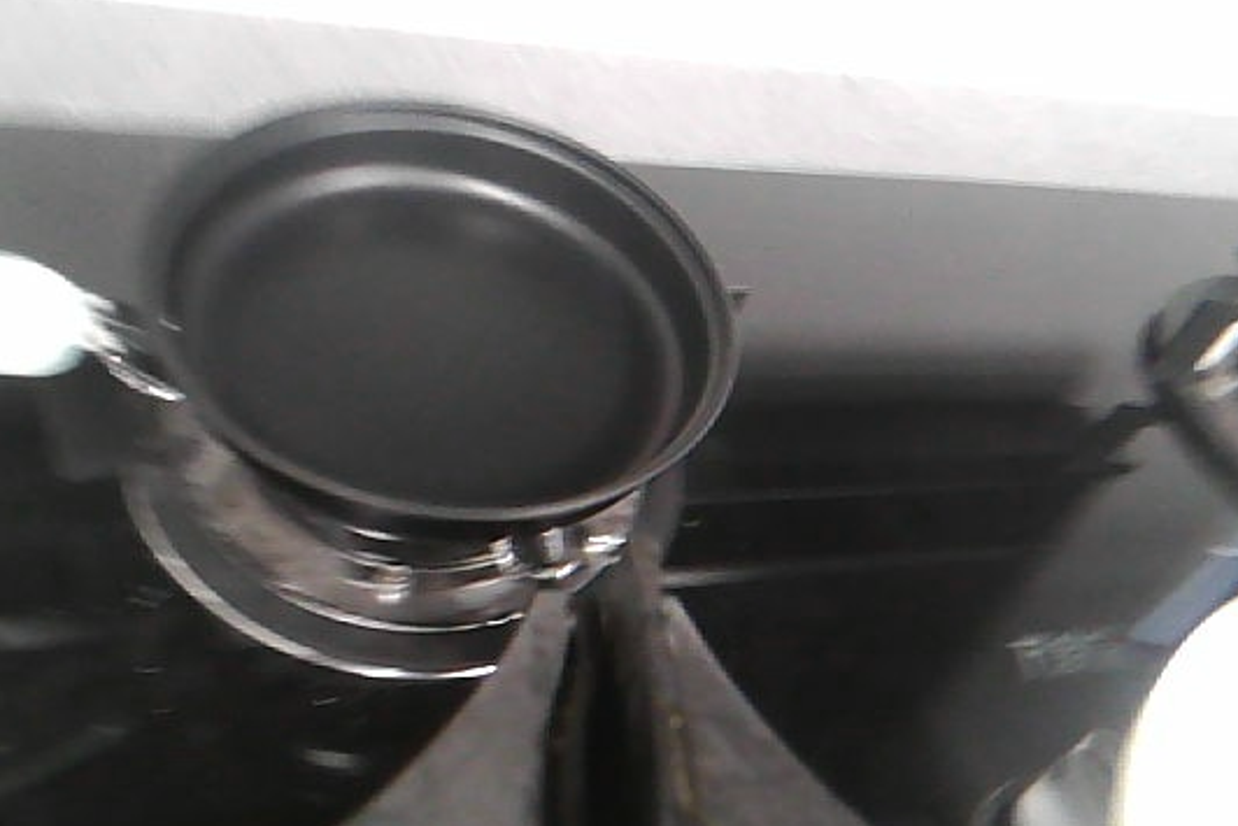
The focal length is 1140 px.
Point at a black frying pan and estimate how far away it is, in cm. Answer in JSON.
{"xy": [431, 310], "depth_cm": 34.7}
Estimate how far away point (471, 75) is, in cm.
55.6
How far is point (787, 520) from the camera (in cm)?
40.3
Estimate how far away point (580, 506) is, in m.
0.27
